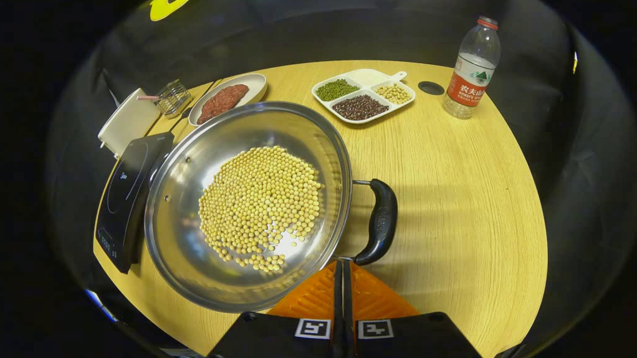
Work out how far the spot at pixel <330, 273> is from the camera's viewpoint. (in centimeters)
11.6 centimeters.
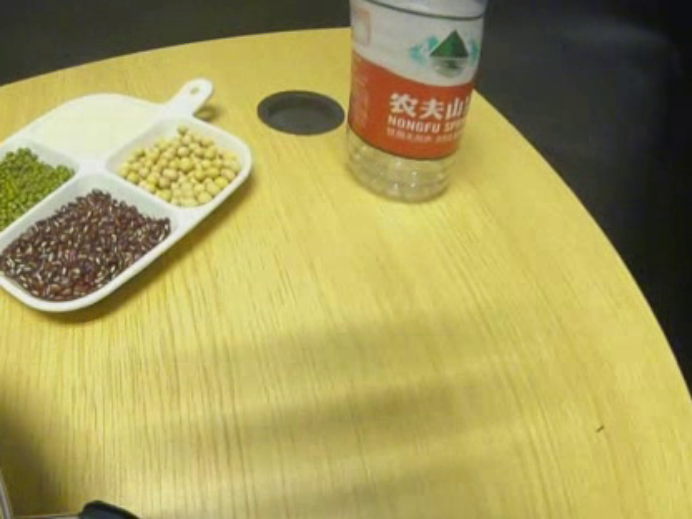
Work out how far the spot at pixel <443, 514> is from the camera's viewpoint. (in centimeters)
17.8 centimeters.
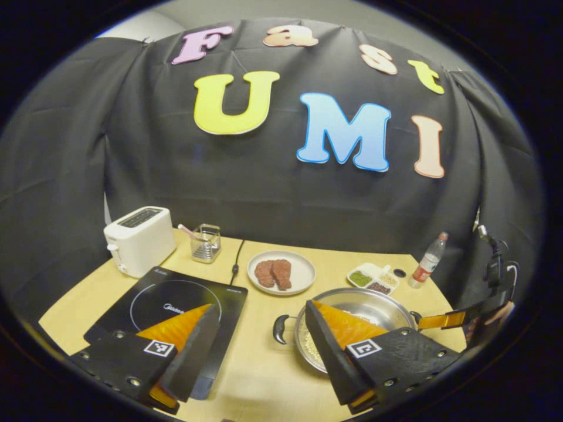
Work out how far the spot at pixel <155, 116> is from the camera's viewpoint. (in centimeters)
57.2 centimeters.
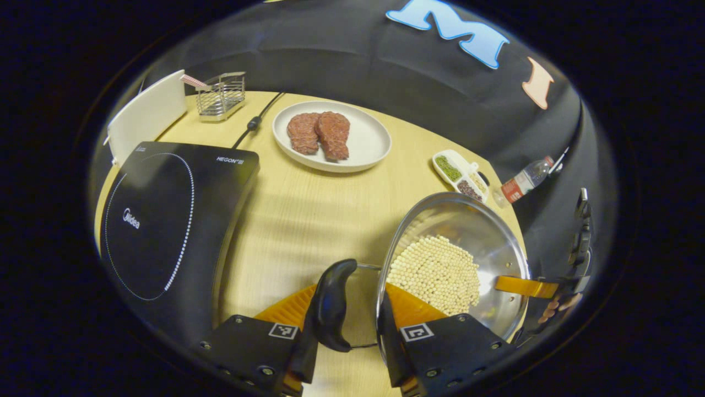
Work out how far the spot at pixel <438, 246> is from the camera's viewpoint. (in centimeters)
21.3 centimeters.
